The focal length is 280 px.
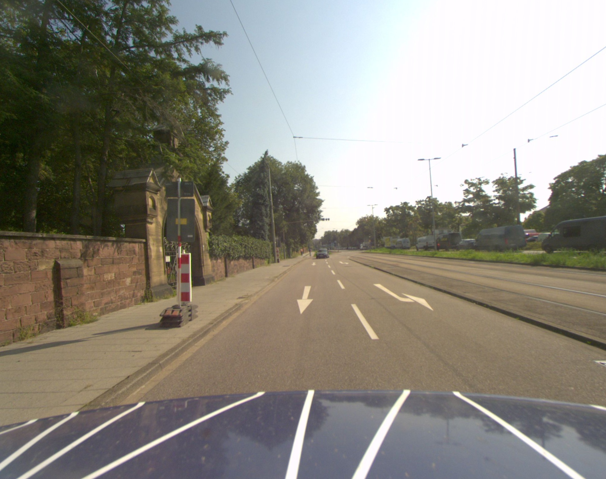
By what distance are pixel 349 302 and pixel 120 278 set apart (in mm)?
6548

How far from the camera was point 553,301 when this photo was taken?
7.28m

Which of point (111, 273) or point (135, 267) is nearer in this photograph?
point (111, 273)

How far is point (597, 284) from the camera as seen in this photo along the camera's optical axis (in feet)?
29.9

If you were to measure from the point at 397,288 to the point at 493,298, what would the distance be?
3.77m

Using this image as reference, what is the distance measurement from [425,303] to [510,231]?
25.5 metres

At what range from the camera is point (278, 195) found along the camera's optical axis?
47085 mm

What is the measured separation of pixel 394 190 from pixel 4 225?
4001cm

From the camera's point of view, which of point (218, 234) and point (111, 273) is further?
point (218, 234)

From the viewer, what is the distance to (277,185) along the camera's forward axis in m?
49.8

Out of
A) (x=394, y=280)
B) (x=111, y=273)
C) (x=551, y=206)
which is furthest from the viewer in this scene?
(x=551, y=206)

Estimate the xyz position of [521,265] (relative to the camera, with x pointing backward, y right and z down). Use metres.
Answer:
(-14.72, 11.74, 1.41)

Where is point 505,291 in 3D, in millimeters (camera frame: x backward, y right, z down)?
(-9154, 6768, 1726)

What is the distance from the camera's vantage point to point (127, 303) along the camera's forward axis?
7.98 m

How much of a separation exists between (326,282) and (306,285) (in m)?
1.71

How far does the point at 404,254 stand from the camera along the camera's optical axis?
36.7m

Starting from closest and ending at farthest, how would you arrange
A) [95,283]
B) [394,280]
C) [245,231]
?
[95,283] < [394,280] < [245,231]

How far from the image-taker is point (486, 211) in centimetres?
3429

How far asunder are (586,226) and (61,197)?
4045 centimetres

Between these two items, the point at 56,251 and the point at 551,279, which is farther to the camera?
the point at 551,279

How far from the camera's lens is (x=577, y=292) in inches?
316

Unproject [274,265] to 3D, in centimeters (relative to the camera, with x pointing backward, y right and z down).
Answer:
(-2687, -259, 251)

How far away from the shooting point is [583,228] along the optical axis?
759 inches
